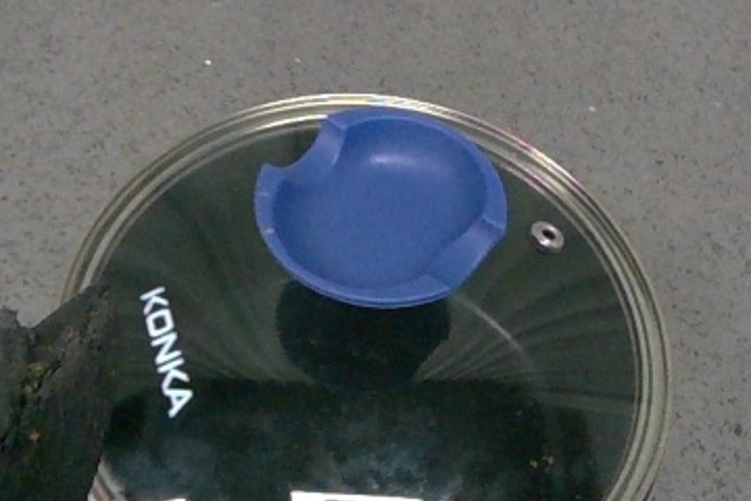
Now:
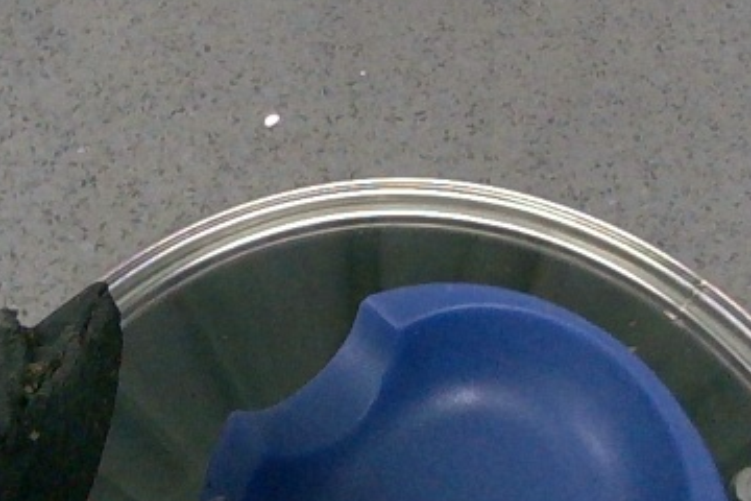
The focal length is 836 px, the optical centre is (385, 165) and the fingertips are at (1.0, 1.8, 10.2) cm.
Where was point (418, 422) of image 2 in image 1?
[357, 170]
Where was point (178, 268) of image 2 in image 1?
[188, 158]
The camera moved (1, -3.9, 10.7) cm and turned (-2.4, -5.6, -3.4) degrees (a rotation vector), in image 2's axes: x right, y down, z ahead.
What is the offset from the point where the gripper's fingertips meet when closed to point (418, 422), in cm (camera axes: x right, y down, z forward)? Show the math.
Match in image 1: (357, 170)
Lens distortion: small
Without the rotation = (357, 170) rotated by (2.4, 5.6, 3.4) degrees = (440, 136)
Parallax in y = 136 - 422 = -286 px
Pixels from centre = 136 - 165 = -29 px
Depth = (focal length × move down - pixels from centre × move ahead) / parallax = (836 × (-3.9) - (-29) × 10.7) / (-286) = (-3260.4 - (-310.3)) / (-286) = -2950.1 / (-286) = 10.3 cm
Right of the camera = (x - centre x) × depth / focal length = (418 - 385) × 10.3 / 836 = 0.4 cm
Down from the camera = (y - centre y) × depth / focal length = (422 - 165) × 10.3 / 836 = 3.2 cm
From the fingertips = (right, down, depth) - fingertips = (0.4, 3.2, 10.3) - (1.0, 1.8, 10.2) = (-0.6, 1.4, 0.1) cm
Between the fingers? maybe
